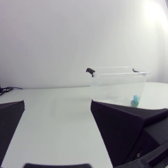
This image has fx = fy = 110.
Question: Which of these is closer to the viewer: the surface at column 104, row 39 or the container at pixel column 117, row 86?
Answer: container at pixel column 117, row 86

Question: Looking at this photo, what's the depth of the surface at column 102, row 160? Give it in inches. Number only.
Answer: 8.8

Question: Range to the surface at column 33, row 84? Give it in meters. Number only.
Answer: 0.752

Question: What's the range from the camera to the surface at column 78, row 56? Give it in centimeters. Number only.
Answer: 76.5

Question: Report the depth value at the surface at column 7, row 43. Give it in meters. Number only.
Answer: 0.610

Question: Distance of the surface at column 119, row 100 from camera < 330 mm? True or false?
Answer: False

